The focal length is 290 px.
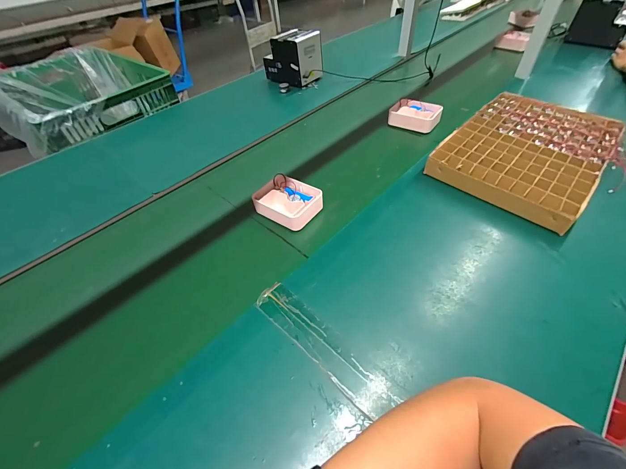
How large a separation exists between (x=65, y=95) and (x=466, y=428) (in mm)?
1811

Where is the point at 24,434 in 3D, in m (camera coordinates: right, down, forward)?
(-0.363, 0.252, 0.370)

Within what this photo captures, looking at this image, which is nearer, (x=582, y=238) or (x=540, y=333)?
(x=540, y=333)

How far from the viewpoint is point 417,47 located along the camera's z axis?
1371 millimetres

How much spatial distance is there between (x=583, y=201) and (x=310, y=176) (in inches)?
20.79

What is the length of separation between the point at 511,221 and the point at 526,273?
118 mm

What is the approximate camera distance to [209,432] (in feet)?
1.188

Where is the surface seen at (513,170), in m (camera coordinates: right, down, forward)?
(0.409, -0.130, 0.599)

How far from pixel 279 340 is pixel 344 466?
17.7 centimetres

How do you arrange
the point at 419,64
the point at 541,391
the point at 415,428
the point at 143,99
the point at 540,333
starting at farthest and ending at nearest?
the point at 419,64
the point at 143,99
the point at 540,333
the point at 541,391
the point at 415,428

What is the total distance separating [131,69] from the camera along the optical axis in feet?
4.000

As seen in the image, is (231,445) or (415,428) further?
(231,445)

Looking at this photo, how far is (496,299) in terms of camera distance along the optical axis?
468 mm

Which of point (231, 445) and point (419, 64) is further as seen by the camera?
point (419, 64)

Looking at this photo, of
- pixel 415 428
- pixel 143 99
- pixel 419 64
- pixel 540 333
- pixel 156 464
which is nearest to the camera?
pixel 415 428

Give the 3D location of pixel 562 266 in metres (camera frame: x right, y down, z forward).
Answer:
(0.424, 0.055, 0.500)

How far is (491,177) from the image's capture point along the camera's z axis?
0.595m

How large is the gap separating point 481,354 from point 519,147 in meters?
0.485

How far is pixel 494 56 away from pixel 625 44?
38.5cm

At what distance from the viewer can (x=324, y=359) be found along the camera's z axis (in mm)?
415

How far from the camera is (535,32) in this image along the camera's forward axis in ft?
2.871

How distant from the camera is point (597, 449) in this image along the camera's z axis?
212 mm

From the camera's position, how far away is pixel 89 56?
1285 millimetres
